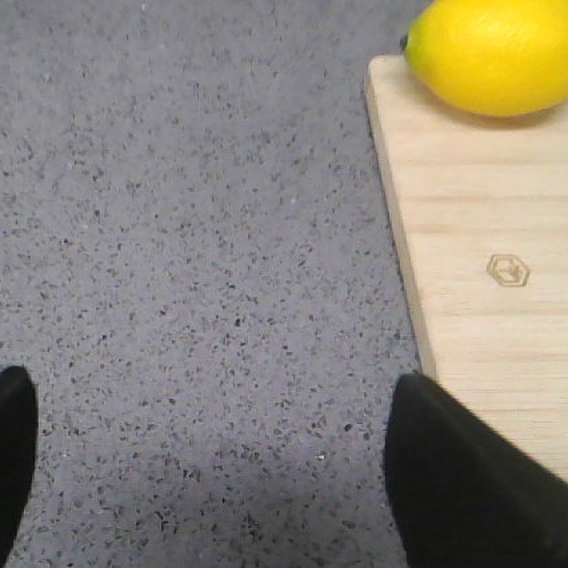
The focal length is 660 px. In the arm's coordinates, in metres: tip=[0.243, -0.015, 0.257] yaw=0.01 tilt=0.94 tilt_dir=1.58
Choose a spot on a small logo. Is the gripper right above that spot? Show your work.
Small logo: at (510, 268)
Where the gripper would land: (197, 544)
Offset right in the picture: about 0.130 m
Offset up in the picture: about 0.107 m
Picture right, in the arm's axes = (cos(yaw), sin(yaw)) = (cos(0.01), sin(0.01)) = (1.000, 0.010)
Picture up, in the arm's axes = (-sin(yaw), cos(yaw)) = (-0.010, 1.000)
Move = offset right * picture right + offset up * picture up = 0.130 * (1.000, 0.010) + 0.107 * (-0.010, 1.000) = (0.129, 0.108) m
Target = tip + move = (0.243, -0.015) + (0.129, 0.108) = (0.372, 0.093) m
Length of the move = sqrt(0.129^2 + 0.108^2) = 0.168 m
Lined up (within 0.02 m)? 0.168 >= 0.02, so no
